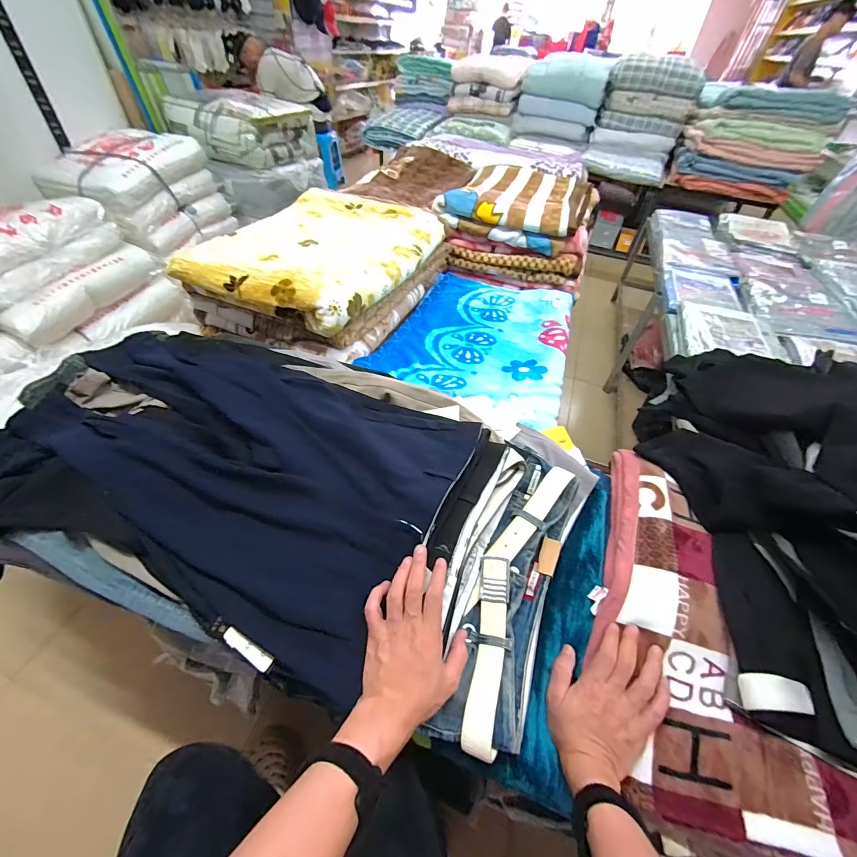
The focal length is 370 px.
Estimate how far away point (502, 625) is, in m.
0.485
